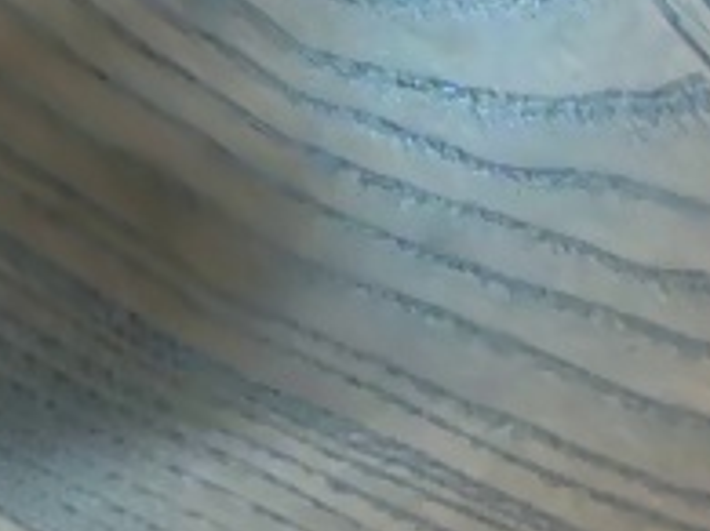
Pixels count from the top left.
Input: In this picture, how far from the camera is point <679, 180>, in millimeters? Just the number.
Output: 196
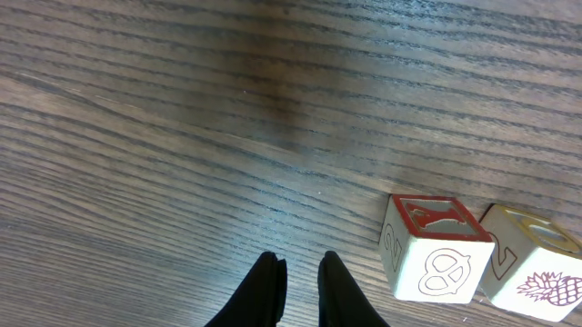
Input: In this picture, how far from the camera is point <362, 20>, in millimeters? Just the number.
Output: 101
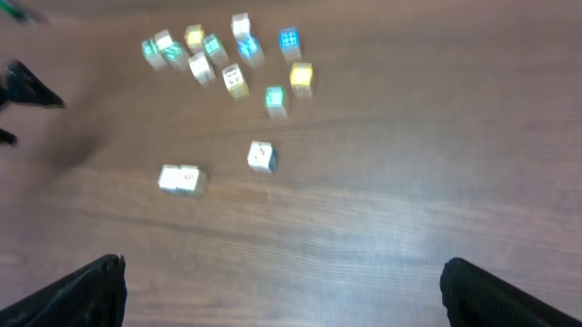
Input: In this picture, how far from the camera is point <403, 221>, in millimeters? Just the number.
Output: 387
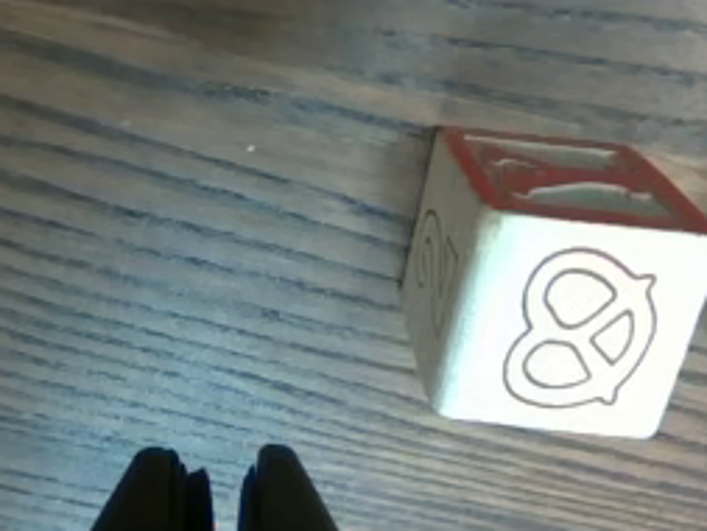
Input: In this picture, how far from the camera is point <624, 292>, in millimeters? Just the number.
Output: 119
